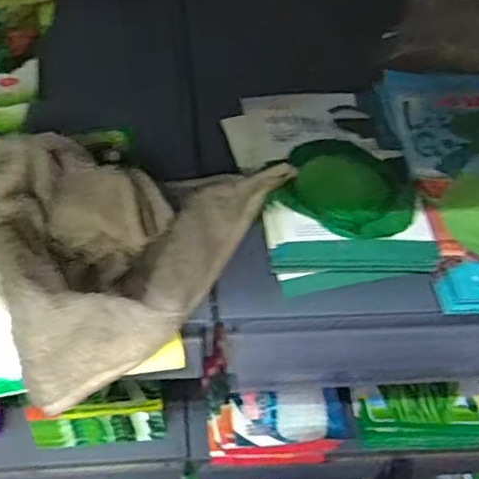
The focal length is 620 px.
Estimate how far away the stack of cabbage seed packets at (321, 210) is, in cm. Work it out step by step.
Endpoints: (295, 93), (363, 283)
Real size ~ 12.9 cm
Size in pixels = sqrt((363 - 295)**2 + (283 - 93)**2) = 202 px
Distance from the camera = focal length * real size / size in pixels = 620 * 12.9 / 202 = 39.6 cm
